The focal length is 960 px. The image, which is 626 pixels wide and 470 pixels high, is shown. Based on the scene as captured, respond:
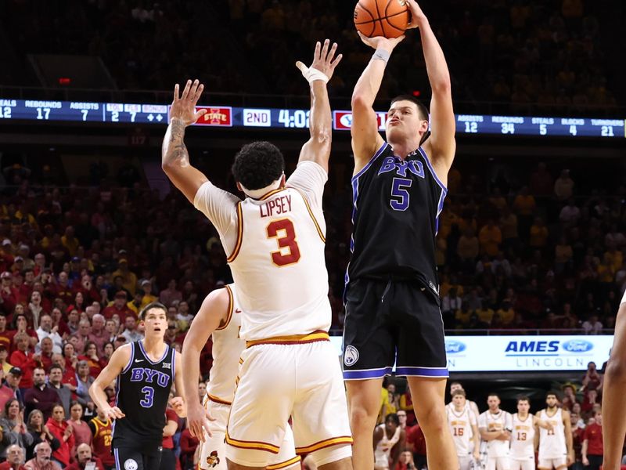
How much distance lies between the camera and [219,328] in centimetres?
680

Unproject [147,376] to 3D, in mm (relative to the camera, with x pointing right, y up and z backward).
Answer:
(-1433, -1223, -8344)

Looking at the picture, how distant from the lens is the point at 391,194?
17.4ft

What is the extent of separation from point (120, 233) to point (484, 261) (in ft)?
25.8

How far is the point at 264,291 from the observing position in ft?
15.6

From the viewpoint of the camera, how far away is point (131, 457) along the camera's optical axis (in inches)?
319

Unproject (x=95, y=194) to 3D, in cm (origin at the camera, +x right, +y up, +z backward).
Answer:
(-453, 84, -2002)

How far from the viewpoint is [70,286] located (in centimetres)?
1606

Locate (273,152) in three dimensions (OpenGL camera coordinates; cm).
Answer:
(-20, 42, -486)

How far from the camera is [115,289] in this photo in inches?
659

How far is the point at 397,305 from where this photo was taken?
16.8ft

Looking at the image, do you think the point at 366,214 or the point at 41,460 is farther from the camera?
the point at 41,460

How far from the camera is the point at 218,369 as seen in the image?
6.95 m

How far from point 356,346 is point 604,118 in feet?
58.6

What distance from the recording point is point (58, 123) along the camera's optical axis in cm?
1955

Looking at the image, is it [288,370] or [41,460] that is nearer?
[288,370]

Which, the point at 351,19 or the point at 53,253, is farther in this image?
the point at 351,19

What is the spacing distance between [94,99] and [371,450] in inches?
602

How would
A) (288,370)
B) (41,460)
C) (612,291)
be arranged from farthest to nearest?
1. (612,291)
2. (41,460)
3. (288,370)

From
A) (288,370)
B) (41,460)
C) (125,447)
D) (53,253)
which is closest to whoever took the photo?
(288,370)

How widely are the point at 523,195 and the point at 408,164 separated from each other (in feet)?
60.1

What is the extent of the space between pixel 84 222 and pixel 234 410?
1448 centimetres

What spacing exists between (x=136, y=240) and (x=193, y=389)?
543 inches
